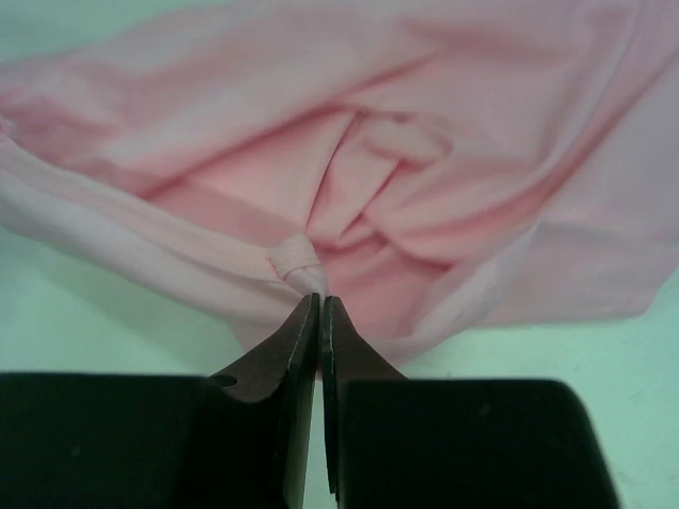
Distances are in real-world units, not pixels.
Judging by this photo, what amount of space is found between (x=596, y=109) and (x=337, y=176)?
156 mm

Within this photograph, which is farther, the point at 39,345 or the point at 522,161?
the point at 39,345

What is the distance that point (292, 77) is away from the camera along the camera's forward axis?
262 mm

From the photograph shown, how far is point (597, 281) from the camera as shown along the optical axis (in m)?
0.23

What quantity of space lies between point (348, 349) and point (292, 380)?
2.1 centimetres

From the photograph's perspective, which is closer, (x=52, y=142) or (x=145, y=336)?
(x=145, y=336)

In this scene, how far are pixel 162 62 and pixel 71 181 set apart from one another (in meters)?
0.12

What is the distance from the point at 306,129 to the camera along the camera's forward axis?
270 mm

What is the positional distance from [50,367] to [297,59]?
0.26 meters

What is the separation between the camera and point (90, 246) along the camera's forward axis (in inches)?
7.91

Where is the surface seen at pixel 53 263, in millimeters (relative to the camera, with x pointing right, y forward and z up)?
(-198, 285, -2)

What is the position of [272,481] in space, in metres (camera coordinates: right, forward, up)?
(-0.010, 0.060, -0.032)

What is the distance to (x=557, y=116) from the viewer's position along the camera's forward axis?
0.24 metres

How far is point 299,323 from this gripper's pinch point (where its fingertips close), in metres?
0.04

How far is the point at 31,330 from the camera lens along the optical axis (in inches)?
11.01

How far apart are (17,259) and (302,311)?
26.9cm

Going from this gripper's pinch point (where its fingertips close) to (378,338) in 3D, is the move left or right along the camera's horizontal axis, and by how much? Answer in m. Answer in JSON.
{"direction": "right", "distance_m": 0.028}

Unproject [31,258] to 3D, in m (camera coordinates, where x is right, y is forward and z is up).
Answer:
(-0.216, 0.288, 0.002)

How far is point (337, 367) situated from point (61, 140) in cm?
30.0

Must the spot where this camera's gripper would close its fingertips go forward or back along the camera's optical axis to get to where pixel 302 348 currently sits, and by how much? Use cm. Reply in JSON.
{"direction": "back", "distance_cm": 5.3}

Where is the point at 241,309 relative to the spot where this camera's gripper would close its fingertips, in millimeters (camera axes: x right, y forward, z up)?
(-40, 47, -6)

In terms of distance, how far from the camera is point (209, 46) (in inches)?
11.09

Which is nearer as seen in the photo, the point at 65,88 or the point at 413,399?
the point at 413,399

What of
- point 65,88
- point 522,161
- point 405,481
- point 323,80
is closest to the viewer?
point 405,481

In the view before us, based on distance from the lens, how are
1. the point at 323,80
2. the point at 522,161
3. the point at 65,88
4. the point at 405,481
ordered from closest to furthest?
the point at 405,481 < the point at 522,161 < the point at 323,80 < the point at 65,88

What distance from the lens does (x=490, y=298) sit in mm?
216

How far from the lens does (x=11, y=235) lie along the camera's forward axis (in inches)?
11.51
